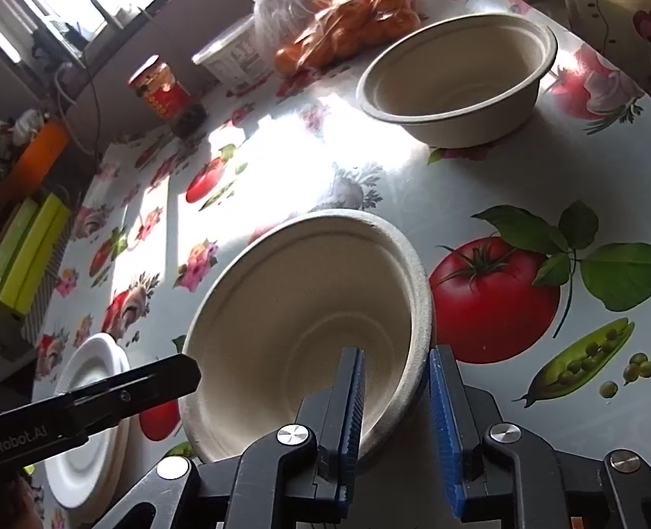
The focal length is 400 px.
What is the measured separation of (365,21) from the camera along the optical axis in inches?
14.76

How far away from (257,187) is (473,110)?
226 mm

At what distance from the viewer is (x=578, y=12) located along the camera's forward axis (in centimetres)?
32.7

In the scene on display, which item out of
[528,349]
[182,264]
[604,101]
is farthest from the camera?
[182,264]

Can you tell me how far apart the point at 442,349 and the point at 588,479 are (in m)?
0.063

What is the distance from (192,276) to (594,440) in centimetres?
32.0

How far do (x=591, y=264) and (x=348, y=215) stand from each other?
11.5 centimetres

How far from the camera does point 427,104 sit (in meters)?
0.265

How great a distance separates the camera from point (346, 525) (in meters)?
0.154

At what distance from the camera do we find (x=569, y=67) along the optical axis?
212 millimetres

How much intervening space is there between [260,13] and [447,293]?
43.1 centimetres

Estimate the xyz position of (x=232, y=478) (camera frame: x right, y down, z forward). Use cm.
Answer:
(-2.1, 4.5, 7.3)

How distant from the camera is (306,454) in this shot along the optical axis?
0.077 m

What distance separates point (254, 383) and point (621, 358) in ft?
0.571

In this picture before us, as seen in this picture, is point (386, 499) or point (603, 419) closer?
point (603, 419)

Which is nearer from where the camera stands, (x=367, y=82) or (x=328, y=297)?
(x=328, y=297)

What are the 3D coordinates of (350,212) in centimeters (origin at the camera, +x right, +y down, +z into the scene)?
(1.1, -2.3, 17.4)

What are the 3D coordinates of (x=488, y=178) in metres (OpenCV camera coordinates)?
(0.094, -0.051, 0.213)

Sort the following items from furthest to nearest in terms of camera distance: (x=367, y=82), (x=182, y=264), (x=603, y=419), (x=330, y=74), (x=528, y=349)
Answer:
(x=330, y=74), (x=182, y=264), (x=367, y=82), (x=528, y=349), (x=603, y=419)

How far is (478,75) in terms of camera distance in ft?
0.827

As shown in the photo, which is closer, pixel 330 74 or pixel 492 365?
pixel 492 365

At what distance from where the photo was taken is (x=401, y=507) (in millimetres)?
146

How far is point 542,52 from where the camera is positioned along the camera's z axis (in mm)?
184
